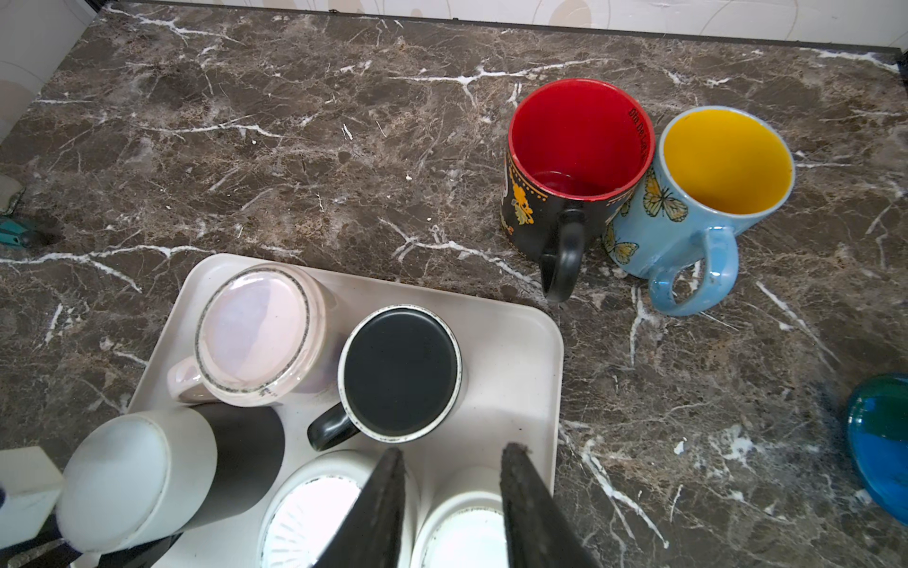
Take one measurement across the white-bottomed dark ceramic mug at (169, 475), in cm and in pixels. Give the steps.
Actual size ≈ 7.6 cm
Opposite edges: (152, 410), (185, 531)
Apparent size = √((185 − 152)² + (531 − 410)²) = 125 px
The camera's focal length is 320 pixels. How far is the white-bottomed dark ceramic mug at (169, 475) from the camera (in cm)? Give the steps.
Distance from the camera = focal length × actual size / apparent size = 320 × 7.6 / 125 = 19.5 cm
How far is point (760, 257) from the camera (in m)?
0.307
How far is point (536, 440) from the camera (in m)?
0.267
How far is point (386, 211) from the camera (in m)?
0.351
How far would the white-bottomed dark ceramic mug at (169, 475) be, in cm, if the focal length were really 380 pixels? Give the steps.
Distance from the camera = focal length × actual size / apparent size = 380 × 7.6 / 125 = 23.1 cm
